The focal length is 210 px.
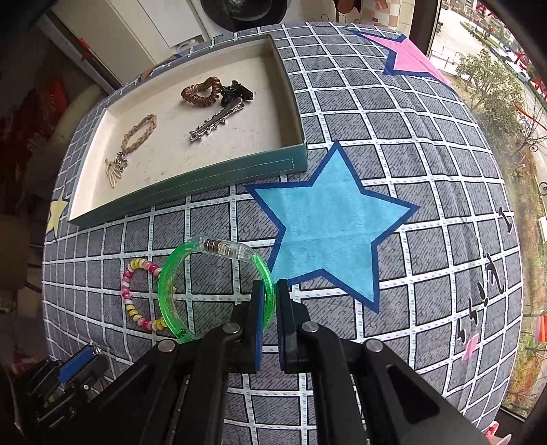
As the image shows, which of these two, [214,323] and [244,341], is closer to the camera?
[244,341]

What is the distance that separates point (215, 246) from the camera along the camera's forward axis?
128 millimetres

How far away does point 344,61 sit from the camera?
0.608 feet

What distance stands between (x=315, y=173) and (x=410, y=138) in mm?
103

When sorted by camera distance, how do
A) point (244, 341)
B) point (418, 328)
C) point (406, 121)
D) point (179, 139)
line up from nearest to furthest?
point (244, 341)
point (418, 328)
point (406, 121)
point (179, 139)

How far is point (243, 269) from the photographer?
0.153 meters

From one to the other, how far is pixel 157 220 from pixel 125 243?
0.049 metres

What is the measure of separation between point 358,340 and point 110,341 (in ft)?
0.809

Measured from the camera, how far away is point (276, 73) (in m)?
0.191

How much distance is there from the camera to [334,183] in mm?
153

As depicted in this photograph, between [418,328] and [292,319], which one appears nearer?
[292,319]

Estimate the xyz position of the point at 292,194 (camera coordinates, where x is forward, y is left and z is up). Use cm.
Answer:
(15.8, -1.9, 2.9)

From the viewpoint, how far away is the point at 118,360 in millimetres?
156

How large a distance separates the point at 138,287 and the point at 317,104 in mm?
246

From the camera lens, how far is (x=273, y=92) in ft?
0.602

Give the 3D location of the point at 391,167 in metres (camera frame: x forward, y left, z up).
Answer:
(0.146, -0.103, 0.054)

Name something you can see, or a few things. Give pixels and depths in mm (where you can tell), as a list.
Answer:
- blue star (328,222): 148 mm
- silver clip (213,123): 181 mm
- clear green bangle (171,294)
- tray (191,191): 169 mm

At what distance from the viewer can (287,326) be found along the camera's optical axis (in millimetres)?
76
